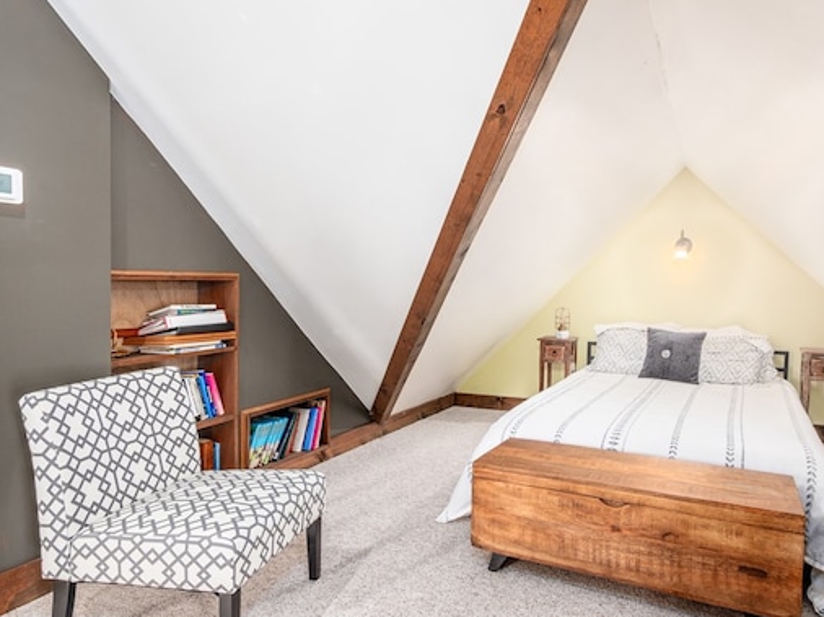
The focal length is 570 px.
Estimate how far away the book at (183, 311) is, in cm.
258.8
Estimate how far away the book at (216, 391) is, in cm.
284.4
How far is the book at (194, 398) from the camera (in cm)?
274.4
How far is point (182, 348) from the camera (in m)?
2.52
